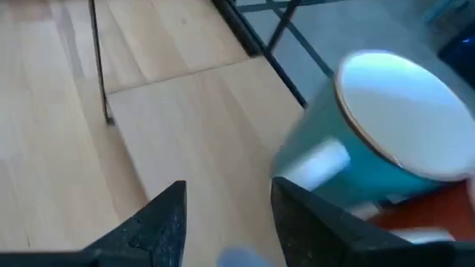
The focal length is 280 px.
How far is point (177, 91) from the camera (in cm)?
28.4
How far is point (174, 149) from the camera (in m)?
0.253
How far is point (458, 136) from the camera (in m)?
0.160
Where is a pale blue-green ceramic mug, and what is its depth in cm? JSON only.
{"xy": [378, 144], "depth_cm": 14.9}
